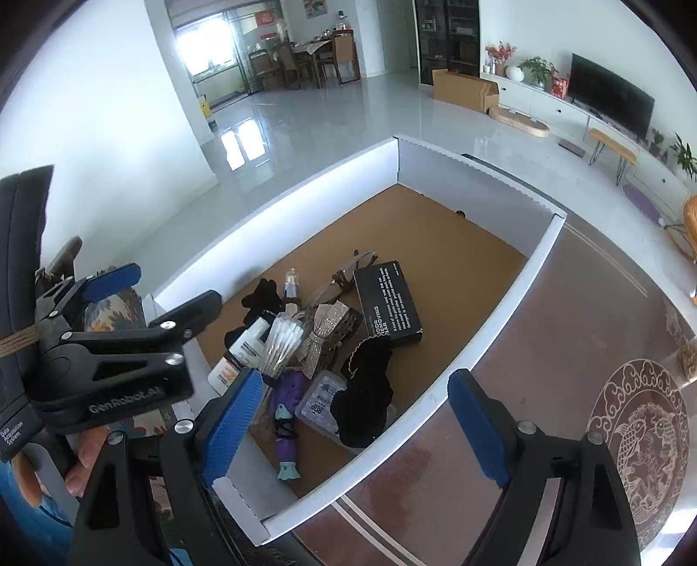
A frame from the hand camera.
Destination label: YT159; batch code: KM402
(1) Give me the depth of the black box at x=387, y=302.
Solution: ~31.2 cm
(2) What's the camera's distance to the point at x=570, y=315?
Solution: ~29.5 cm
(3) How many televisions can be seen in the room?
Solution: There is one television.
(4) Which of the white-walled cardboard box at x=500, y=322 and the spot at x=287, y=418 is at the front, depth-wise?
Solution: The white-walled cardboard box
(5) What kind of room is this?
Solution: A home living and dining area
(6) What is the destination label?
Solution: The destination label is YT159.
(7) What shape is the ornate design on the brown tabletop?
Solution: Round
